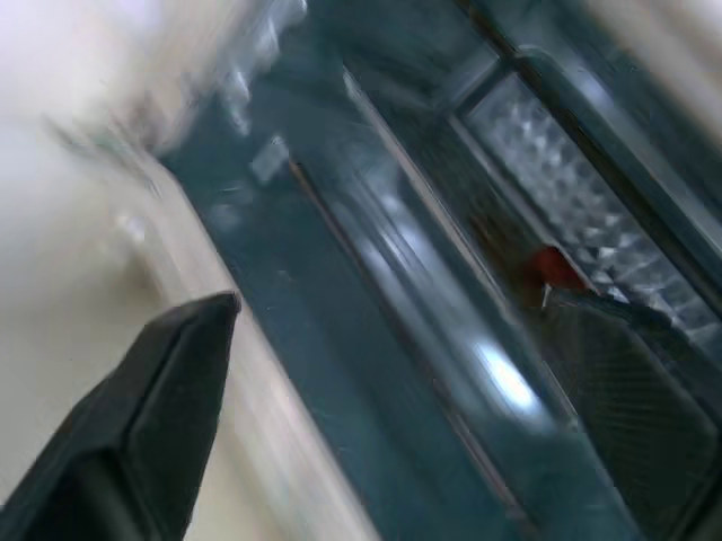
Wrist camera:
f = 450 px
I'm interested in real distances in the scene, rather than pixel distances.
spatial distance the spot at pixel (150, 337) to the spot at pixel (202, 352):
0.4 in.
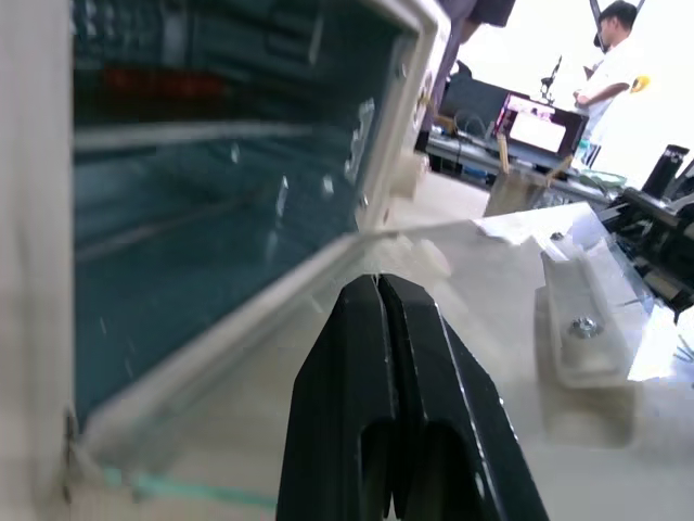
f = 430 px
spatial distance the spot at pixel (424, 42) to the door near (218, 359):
10.8 in.
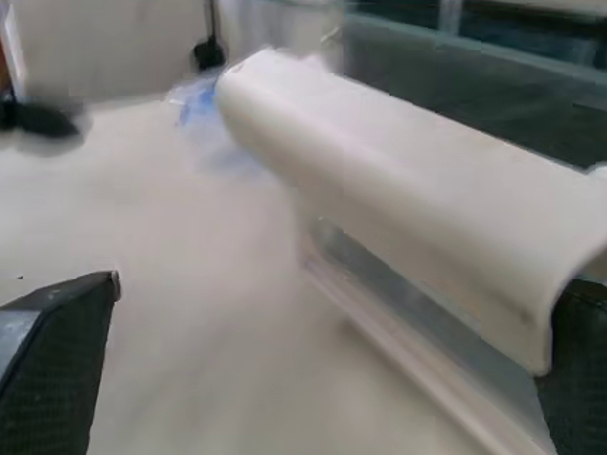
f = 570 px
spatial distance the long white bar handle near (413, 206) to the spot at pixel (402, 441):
7.0 in.
